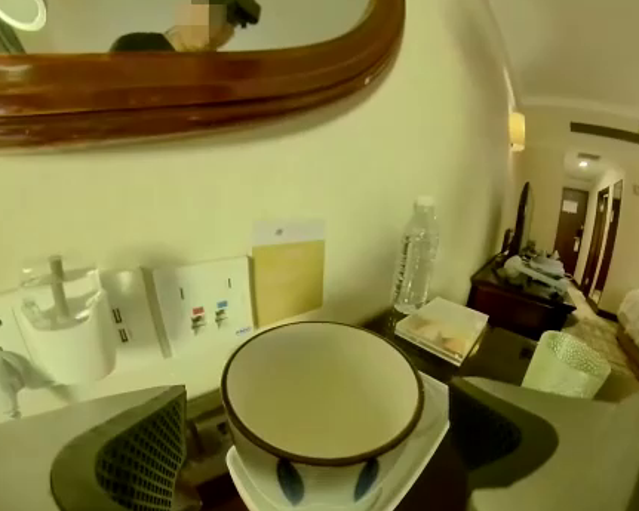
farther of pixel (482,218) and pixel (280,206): pixel (482,218)
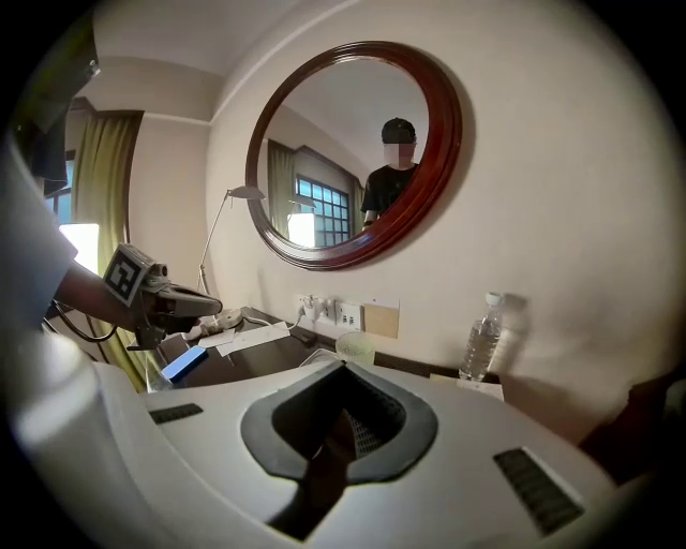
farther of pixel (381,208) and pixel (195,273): pixel (195,273)
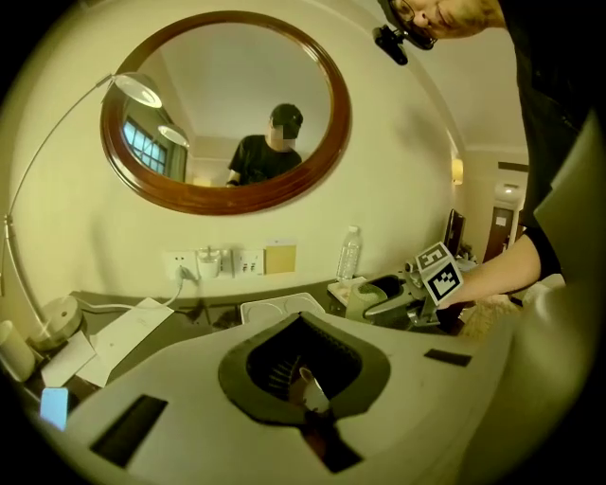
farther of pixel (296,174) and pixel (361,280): pixel (361,280)
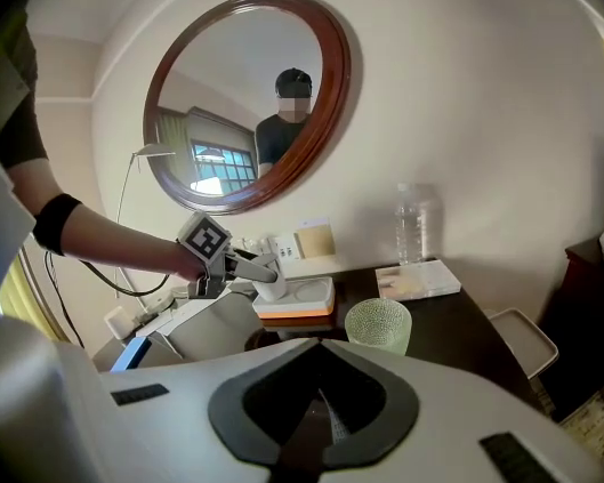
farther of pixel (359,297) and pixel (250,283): pixel (250,283)
